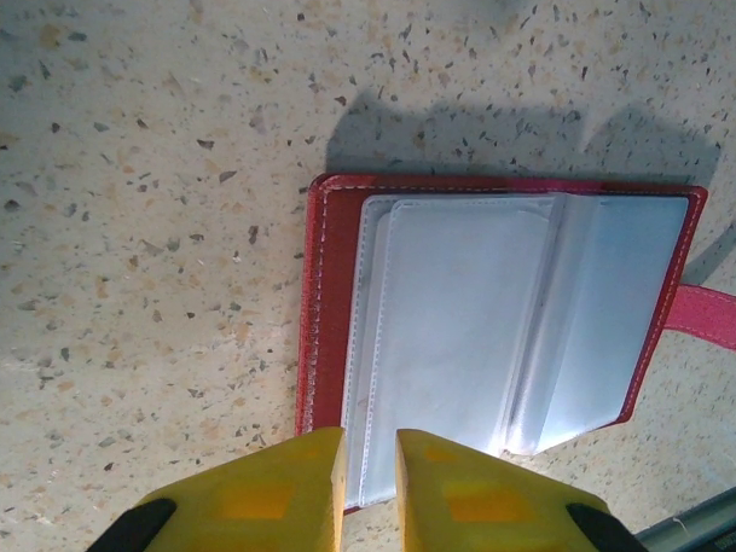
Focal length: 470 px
**Camera distance of point column 75, row 394?
(1) 6 cm
(2) 10 cm
(3) 3 cm
(4) 2 cm**
2

**point column 564, row 195 further from lens than point column 299, row 111
(1) No
(2) Yes**
2

**Give me the range from the camera to point column 287, row 155.
(1) 5 cm
(2) 3 cm
(3) 10 cm
(4) 21 cm**
3

**From where this photo was taken, how far away is point column 532, row 85?
(1) 13 cm
(2) 8 cm
(3) 5 cm
(4) 21 cm**
1

**Quick one: depth of point column 445, row 204?
(1) 5 cm
(2) 12 cm
(3) 3 cm
(4) 8 cm**
2

**From the camera, how far is point column 662, row 551?
(1) 88 cm
(2) 19 cm
(3) 53 cm
(4) 31 cm**
4

